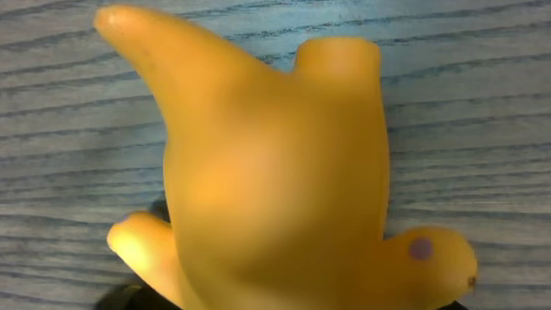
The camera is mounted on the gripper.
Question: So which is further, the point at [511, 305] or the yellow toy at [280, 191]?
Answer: point at [511, 305]

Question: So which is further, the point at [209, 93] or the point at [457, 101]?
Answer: point at [457, 101]

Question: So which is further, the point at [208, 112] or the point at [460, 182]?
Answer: point at [460, 182]

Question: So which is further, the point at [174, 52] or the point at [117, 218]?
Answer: point at [117, 218]

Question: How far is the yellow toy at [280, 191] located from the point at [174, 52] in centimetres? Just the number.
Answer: 3.7

